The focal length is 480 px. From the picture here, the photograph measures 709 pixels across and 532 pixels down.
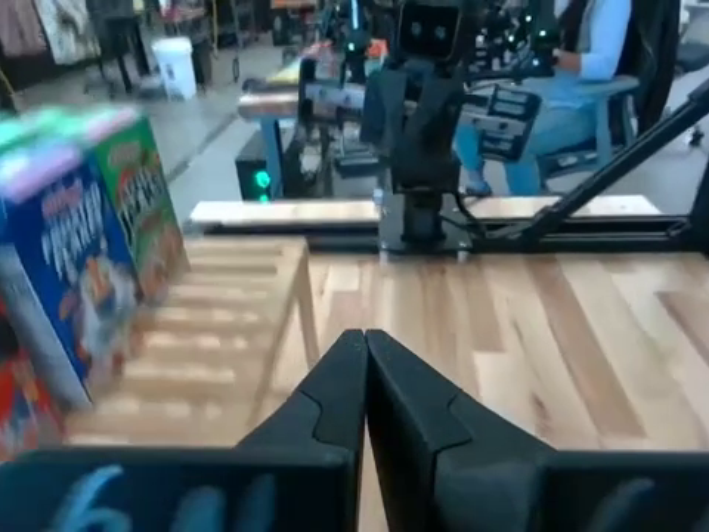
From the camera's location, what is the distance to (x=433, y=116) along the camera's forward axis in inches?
13.44

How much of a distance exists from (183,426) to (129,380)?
5.3 centimetres

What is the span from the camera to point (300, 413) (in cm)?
6.6

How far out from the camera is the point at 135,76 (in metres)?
5.482

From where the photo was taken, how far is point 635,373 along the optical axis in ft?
1.582

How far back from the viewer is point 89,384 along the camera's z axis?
0.789 ft

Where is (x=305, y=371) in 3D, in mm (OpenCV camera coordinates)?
(-53, 111, 502)

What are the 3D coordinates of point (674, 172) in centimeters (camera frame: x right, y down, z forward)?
(174.7, -51.3, 271.5)

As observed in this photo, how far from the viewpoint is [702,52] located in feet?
11.464

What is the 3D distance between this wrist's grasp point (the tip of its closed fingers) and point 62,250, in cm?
18.3

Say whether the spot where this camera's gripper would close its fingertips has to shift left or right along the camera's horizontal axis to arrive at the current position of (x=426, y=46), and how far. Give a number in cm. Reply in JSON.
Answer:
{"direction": "right", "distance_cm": 5.0}

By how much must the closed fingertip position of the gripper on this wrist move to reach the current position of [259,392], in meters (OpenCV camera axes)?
(-0.056, 0.050, 0.151)

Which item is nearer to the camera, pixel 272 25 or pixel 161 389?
pixel 161 389

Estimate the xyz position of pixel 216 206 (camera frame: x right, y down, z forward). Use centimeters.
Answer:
(-24.6, -10.6, 83.7)

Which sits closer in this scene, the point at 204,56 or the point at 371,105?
the point at 371,105

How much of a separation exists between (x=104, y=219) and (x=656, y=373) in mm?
504

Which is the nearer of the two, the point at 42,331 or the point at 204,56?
the point at 42,331

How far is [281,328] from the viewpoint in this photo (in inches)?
12.28

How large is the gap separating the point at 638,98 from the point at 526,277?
1497 millimetres

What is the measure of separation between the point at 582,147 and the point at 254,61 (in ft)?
14.764

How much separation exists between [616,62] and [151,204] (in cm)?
185.7

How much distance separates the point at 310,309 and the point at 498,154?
0.204 metres

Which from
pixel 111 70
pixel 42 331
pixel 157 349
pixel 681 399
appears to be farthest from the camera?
pixel 111 70

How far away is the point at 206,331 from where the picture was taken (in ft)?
0.992

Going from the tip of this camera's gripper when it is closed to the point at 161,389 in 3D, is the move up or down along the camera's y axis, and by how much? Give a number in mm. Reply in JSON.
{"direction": "down", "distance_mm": 49}

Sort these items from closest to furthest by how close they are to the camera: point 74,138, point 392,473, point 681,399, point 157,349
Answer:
1. point 392,473
2. point 74,138
3. point 157,349
4. point 681,399

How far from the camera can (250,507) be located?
0.035 m
